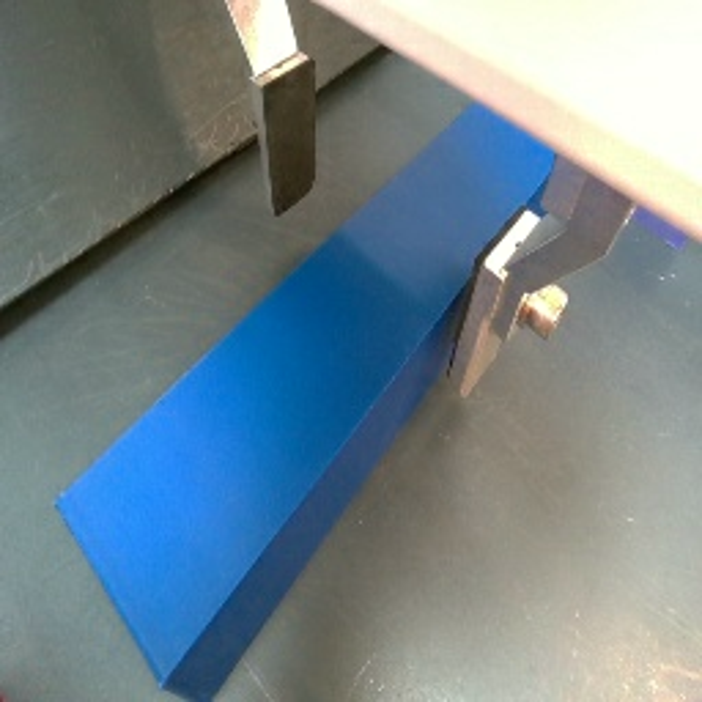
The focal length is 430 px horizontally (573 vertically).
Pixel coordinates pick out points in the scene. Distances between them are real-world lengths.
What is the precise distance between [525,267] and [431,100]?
151mm

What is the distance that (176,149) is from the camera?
6.88 inches

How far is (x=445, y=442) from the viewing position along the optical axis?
0.139 meters

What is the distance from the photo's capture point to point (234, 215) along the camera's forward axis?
0.598 ft

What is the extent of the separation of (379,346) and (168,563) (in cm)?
6.0

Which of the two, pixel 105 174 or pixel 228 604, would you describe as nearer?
pixel 228 604

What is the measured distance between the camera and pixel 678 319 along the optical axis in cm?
17.0

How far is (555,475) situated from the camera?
5.35 inches

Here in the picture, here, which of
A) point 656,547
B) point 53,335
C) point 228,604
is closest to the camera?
point 228,604

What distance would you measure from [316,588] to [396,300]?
0.063 metres

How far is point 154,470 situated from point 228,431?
0.054 ft

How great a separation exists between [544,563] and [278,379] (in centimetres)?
8.7

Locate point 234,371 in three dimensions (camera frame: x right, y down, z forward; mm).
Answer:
(-26, 3, 104)

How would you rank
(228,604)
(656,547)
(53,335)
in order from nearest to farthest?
1. (228,604)
2. (656,547)
3. (53,335)

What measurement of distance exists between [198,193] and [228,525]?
0.134 m

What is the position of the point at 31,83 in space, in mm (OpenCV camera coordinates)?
(-107, -70, 146)

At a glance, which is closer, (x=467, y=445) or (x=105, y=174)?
(x=467, y=445)

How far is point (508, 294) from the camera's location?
11.8cm

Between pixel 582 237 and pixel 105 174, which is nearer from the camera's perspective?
pixel 582 237

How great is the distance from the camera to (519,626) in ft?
0.378

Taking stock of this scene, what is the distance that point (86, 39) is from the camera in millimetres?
155

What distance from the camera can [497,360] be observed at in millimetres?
156

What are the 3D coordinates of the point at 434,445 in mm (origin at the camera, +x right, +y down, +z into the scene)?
(30, 22, 139)
